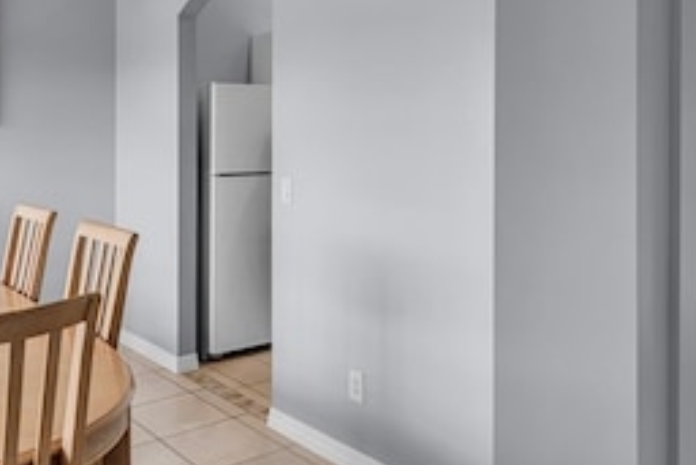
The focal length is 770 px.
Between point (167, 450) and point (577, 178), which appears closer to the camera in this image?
point (577, 178)

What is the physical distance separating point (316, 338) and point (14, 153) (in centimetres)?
210

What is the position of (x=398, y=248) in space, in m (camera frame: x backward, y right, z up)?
(-2.82, 0.17, -0.04)

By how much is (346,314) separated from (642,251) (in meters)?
1.11

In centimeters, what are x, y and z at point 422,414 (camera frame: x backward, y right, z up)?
(-283, 24, -61)

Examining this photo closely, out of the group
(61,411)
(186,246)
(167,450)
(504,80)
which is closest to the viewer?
(61,411)

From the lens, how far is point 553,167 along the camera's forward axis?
2447 mm

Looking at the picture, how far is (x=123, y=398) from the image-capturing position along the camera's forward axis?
174cm

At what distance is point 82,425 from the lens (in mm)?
1530

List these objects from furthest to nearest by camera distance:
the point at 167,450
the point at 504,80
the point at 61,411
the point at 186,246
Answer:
1. the point at 186,246
2. the point at 167,450
3. the point at 504,80
4. the point at 61,411

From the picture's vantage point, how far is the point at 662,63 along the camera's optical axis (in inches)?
96.0

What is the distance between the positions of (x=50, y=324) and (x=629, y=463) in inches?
72.9

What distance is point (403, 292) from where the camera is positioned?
9.26 feet

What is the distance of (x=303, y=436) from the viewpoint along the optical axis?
10.9 feet

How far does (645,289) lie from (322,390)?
4.38ft

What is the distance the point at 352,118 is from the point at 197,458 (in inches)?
58.7

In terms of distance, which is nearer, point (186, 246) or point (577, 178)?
point (577, 178)

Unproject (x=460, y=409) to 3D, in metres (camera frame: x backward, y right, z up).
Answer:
(-2.69, 0.35, -0.56)

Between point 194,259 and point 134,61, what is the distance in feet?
3.87

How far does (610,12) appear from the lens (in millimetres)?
2337

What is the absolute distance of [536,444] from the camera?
2.59 m

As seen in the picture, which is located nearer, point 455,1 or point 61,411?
point 61,411

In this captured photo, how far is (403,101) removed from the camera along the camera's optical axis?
272cm
